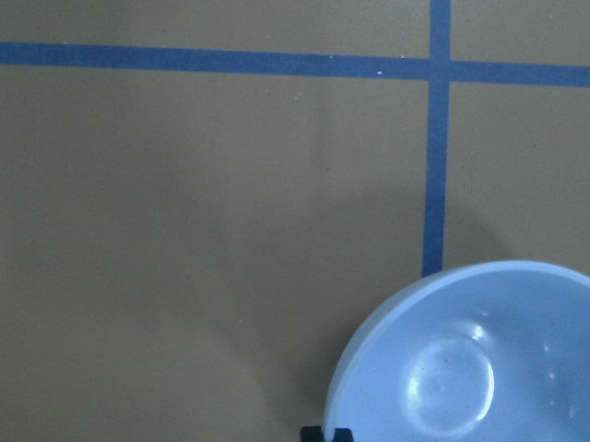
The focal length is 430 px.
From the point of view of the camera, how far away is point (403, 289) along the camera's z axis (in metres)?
0.187

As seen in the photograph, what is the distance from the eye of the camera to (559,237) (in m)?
0.209

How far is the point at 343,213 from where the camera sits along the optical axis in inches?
7.91

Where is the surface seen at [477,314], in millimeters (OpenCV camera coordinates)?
(82, 41, 191)

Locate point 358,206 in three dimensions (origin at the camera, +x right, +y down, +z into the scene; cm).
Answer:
(3.0, -0.8, 20.1)

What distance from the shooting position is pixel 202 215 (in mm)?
197

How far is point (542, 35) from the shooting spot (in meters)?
0.202

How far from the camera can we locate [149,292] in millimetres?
198

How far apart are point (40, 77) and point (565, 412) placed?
0.276 m

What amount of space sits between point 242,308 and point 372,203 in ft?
0.258

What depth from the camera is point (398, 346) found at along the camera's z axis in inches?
7.60

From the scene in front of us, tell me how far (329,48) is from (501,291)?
13.1 cm

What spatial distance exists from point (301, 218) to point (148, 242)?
7.1 cm

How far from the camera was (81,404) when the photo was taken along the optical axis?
0.199 m

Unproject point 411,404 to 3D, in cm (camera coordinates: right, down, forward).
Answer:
(5.4, 8.4, 19.7)

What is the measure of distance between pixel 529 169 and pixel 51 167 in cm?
22.3

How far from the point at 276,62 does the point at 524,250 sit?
0.149 meters

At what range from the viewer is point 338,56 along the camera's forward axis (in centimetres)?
19.6
